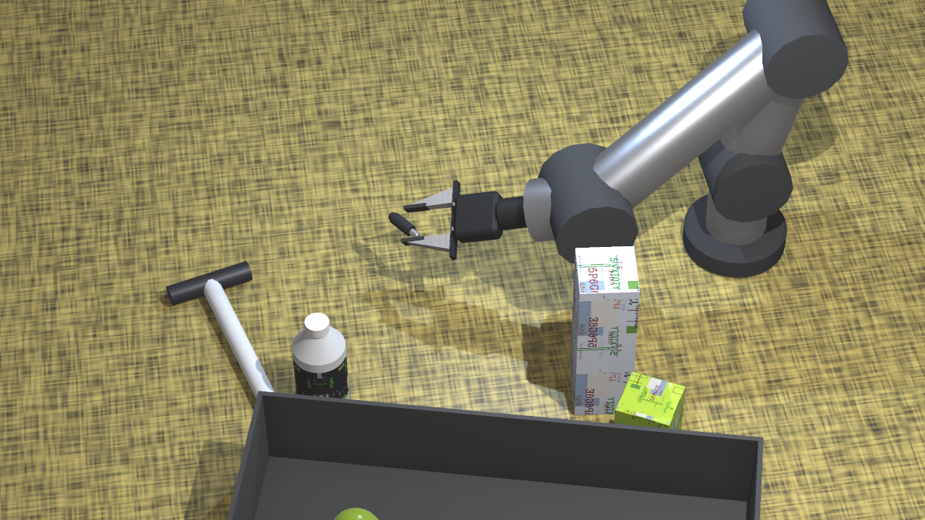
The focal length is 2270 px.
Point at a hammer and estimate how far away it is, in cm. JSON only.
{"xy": [225, 315], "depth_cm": 291.4}
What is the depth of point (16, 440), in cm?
281.0
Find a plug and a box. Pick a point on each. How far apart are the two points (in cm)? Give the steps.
Plug: pixel (403, 224), depth ≈ 289.5 cm
Box: pixel (603, 327), depth ≈ 270.9 cm
Difference across the image ≈ 27.4 cm
Depth difference = 289.5 − 270.9 = 18.6 cm
Straight-line distance = √(difference across the image² + depth difference²) = √(27.4² + 18.6²) = 33.1 cm
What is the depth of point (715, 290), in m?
2.97
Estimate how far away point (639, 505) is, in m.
2.73
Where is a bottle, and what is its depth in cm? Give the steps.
Position in the image: (320, 360)
Opposite edges: (292, 358), (345, 355)
Apparent span = √((345 − 292)² + (358 − 355)²) = 53 px
Physical span ≈ 6.4 cm
Distance from the camera = focal length × physical span ÷ apparent span = 2270 × 6.4 ÷ 53 = 274.1 cm
